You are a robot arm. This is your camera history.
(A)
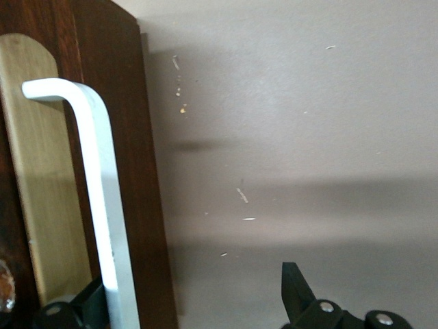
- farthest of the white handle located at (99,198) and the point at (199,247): the point at (199,247)
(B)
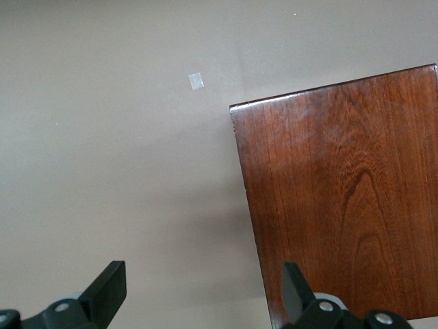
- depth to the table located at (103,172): 57.7 cm
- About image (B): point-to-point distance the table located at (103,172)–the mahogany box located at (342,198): 47.6 cm
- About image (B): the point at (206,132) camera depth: 55.3 cm
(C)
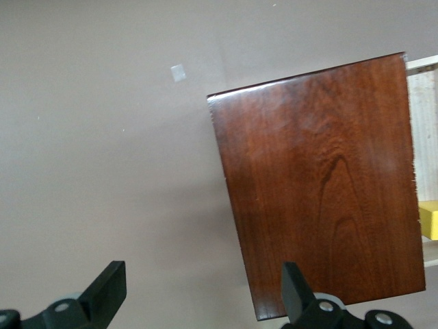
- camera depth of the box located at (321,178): 36.0 cm
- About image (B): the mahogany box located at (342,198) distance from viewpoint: 35.0 cm
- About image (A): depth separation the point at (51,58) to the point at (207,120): 10.9 cm
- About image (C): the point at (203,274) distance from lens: 61.8 cm
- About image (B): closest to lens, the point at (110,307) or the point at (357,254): the point at (110,307)
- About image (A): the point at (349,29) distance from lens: 21.2 cm
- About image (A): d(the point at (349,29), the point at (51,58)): 21.5 cm
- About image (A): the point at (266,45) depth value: 23.0 cm
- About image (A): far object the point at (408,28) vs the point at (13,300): the point at (408,28)
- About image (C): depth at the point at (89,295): 11.6 cm
